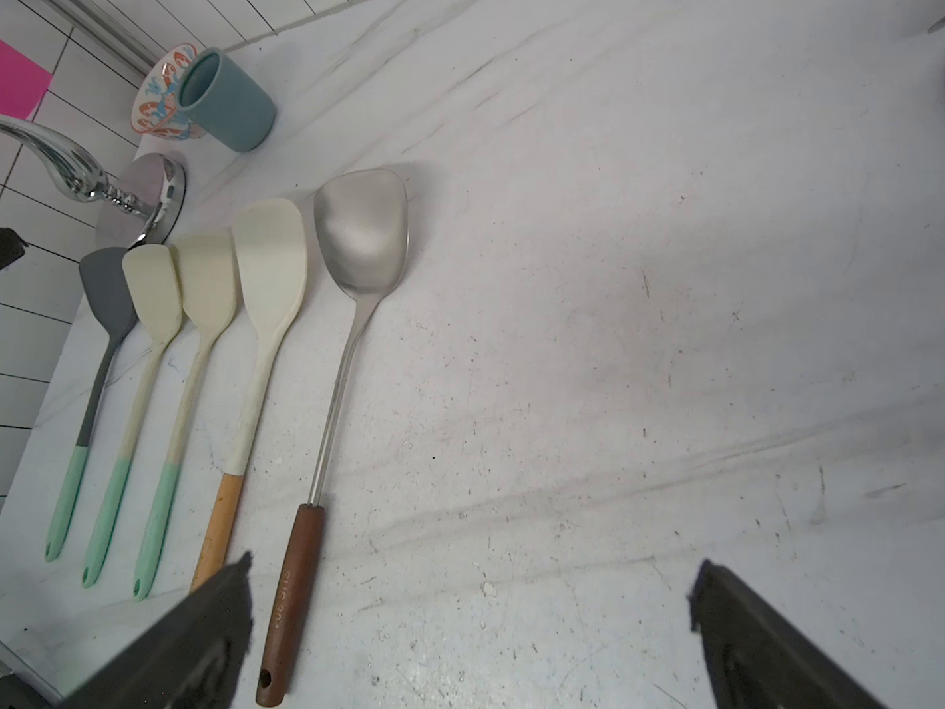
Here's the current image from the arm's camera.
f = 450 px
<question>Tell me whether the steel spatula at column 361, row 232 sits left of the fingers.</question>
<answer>Yep</answer>
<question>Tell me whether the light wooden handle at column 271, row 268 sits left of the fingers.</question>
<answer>Yep</answer>
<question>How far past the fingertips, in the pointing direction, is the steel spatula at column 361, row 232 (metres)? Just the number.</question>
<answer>0.299</answer>
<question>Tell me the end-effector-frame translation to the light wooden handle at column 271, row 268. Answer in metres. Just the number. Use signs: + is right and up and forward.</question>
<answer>-0.186, -0.043, 0.323</answer>
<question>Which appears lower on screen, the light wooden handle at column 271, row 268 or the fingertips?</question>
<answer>The fingertips</answer>
